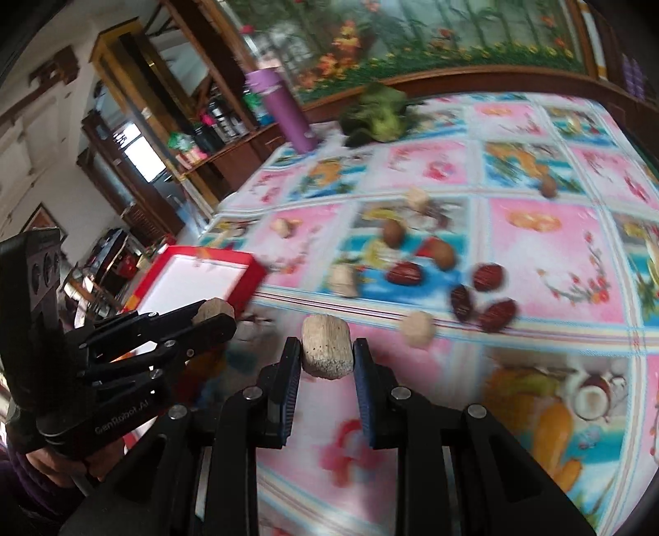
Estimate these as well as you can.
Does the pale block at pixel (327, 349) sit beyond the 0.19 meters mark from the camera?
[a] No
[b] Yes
[a]
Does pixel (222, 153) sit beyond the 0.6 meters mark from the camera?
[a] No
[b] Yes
[b]
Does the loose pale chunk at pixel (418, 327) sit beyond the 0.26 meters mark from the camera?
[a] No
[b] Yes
[a]
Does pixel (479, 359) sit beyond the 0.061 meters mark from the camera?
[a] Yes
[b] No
[a]
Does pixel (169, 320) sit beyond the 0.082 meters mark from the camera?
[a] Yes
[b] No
[a]
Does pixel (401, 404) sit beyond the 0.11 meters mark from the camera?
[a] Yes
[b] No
[b]
